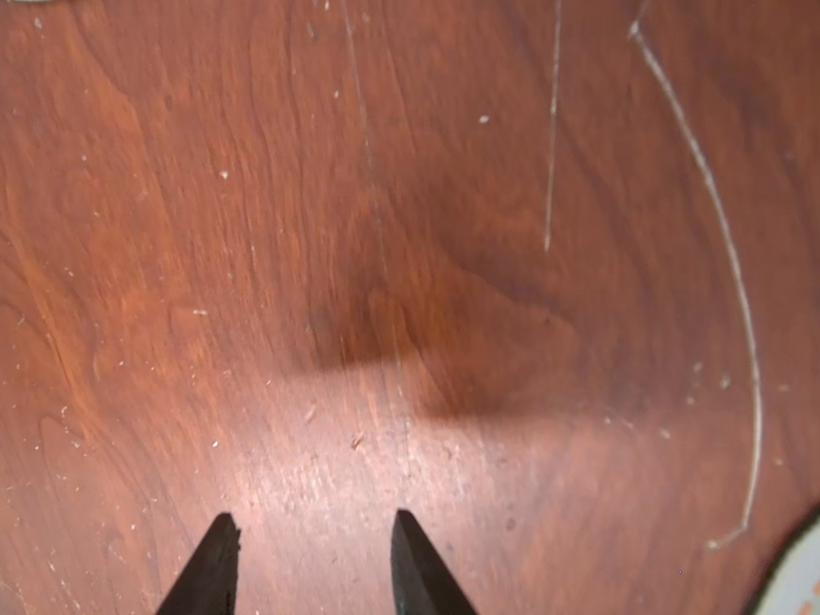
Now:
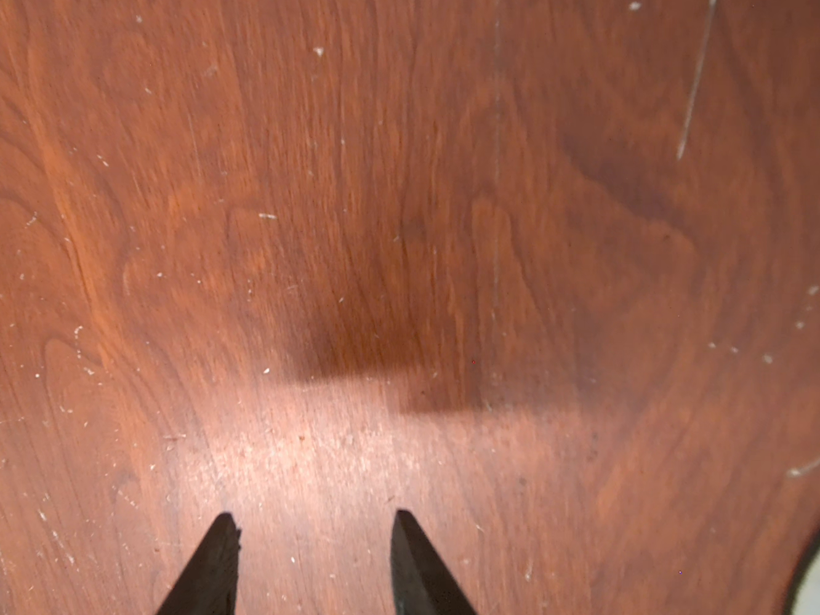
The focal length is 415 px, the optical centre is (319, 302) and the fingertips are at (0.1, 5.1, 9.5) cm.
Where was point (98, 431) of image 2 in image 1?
[87, 495]
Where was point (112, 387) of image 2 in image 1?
[95, 458]
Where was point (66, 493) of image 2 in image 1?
[68, 548]
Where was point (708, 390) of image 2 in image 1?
[611, 462]
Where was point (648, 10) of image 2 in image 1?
[497, 122]
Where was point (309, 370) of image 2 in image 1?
[250, 444]
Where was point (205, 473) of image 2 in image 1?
[176, 533]
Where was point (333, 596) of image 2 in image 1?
out of view
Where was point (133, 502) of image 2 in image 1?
[121, 556]
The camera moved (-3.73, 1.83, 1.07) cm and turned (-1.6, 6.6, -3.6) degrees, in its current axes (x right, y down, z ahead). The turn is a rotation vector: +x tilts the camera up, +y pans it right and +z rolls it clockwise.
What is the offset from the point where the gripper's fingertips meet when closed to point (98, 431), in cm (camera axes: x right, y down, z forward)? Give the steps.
Same point in image 1: (87, 495)
Lens distortion: small
With the camera's turn undone = (87, 495) rotated by (1.6, -6.6, 3.6) degrees = (11, 478)
Parallax in x = 11 − 98 = -87 px
Pixels from centre = 11 − 319 = -308 px
Depth = (focal length × move right − pixels from centre × move ahead) / parallax = (415 × (-3.73) − (-308) × 1.07) / (-87) = (-1547.95 − (-329.56)) / (-87) = -1218.39 / (-87) = 14.0 cm
Right of the camera ≈ -7.4 cm
Down from the camera ≈ 4.1 cm
Offset = (right, down, depth) − fingertips = (-7.4, 4.1, 14.0) − (0.1, 5.1, 9.5) = (-7.5, -1.0, 4.5) cm
Would closing now pinch that exact spot? no
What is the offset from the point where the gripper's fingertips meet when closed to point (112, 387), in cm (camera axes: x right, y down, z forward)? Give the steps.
Same point in image 1: (95, 458)
Lens distortion: small
With the camera's turn undone = (95, 458) rotated by (1.6, -6.6, 3.6) degrees = (22, 439)
Parallax in x = 22 − 112 = -90 px
Pixels from centre = 22 − 319 = -297 px
Depth = (focal length × move right − pixels from centre × move ahead) / parallax = (415 × (-3.73) − (-297) × 1.07) / (-90) = (-1547.95 − (-317.79)) / (-90) = -1230.16 / (-90) = 13.7 cm
Right of the camera ≈ -6.8 cm
Down from the camera ≈ 2.6 cm
Offset = (right, down, depth) − fingertips = (-6.8, 2.6, 13.7) − (0.1, 5.1, 9.5) = (-6.9, -2.5, 4.2) cm
Would closing now pinch that exact spot? no
